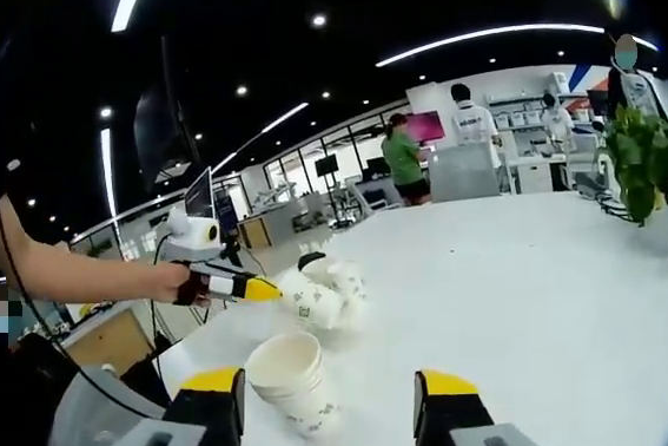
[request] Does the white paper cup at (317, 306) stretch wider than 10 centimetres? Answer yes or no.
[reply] No
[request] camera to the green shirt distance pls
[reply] ~229 centimetres
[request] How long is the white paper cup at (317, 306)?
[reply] ~10 centimetres
